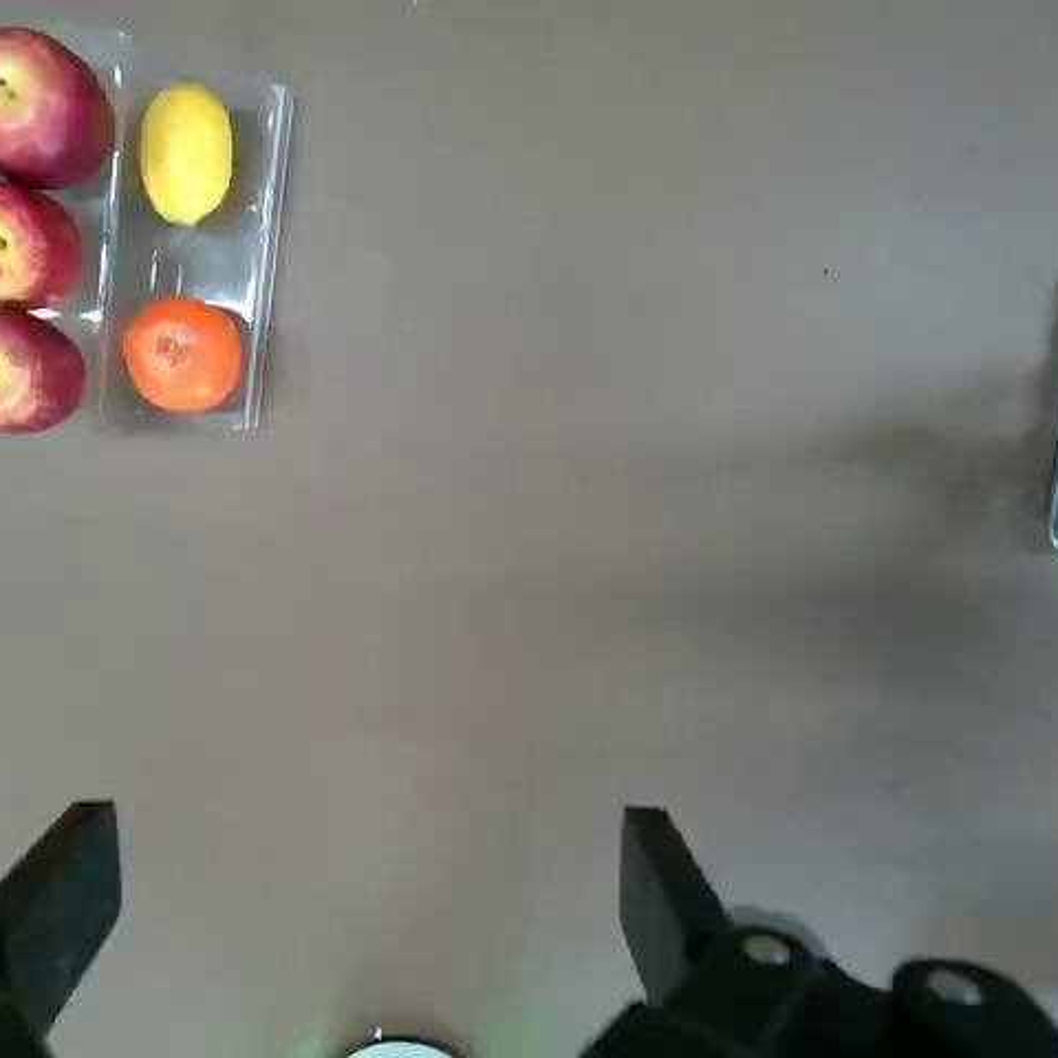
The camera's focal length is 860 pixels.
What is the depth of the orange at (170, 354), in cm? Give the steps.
Real size ≈ 7.6 cm
Edge pixels: (124, 354), (243, 354)
Size in pixels = 243 - 124 = 119 px
Depth = focal length × real size / size in pixels = 860 × 7.6 / 119 = 54.9 cm
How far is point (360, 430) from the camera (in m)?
0.63
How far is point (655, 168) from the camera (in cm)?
58.5
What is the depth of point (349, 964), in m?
0.71
